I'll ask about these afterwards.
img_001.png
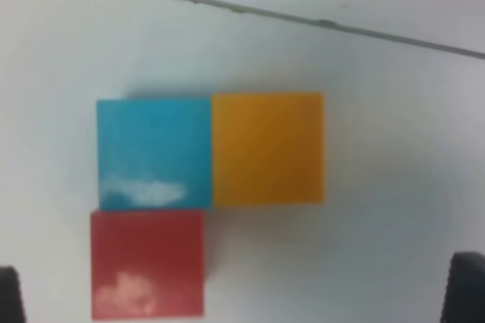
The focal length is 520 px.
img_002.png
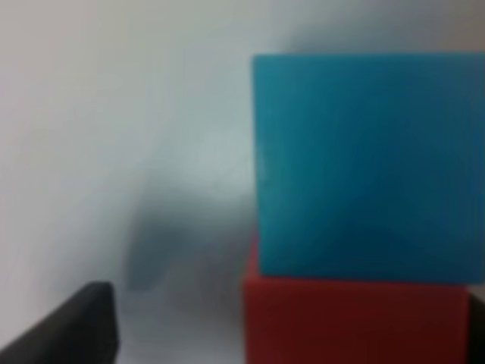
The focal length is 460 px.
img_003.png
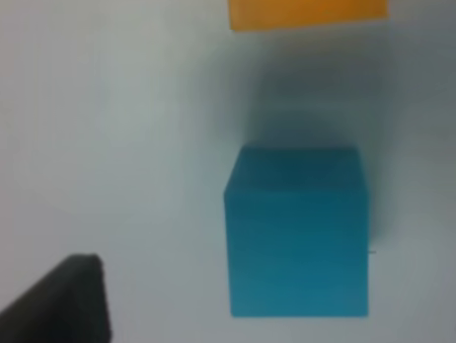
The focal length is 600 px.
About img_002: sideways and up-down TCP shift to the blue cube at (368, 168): 0.7 inches to the right / 1.8 inches up
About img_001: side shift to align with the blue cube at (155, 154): 0.8 inches to the left
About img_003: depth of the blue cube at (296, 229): 6.7 inches
